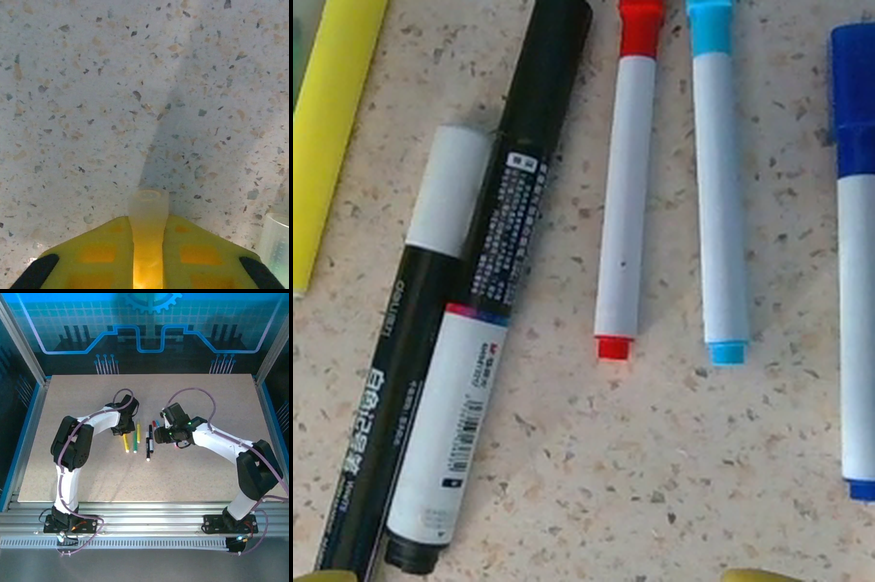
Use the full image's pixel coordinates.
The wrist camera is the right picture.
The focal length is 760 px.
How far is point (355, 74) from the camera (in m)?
0.20
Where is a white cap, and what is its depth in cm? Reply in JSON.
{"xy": [448, 180], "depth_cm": 18.5}
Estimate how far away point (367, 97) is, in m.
0.21
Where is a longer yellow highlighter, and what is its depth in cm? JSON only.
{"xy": [330, 126], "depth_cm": 19.7}
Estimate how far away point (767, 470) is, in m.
0.18
